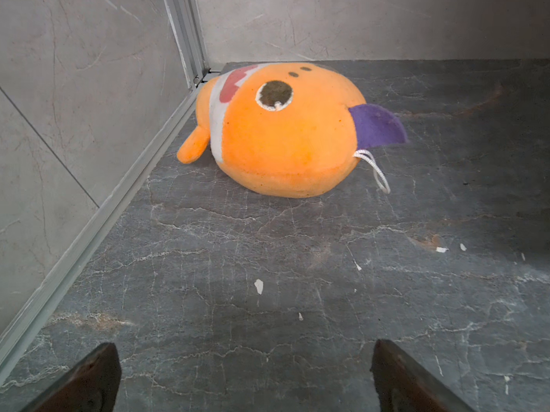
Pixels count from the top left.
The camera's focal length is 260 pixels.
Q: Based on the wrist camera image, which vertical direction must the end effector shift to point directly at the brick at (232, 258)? not visible
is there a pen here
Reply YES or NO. NO
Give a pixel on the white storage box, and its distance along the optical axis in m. not in this picture
